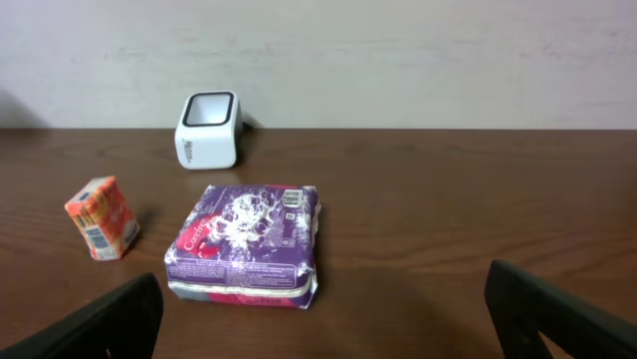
the orange box maximum length (cm)	7.8
estimated 3D distance, the orange box at [98, 209] to the white scanner at [209, 126] (cm)	19.8
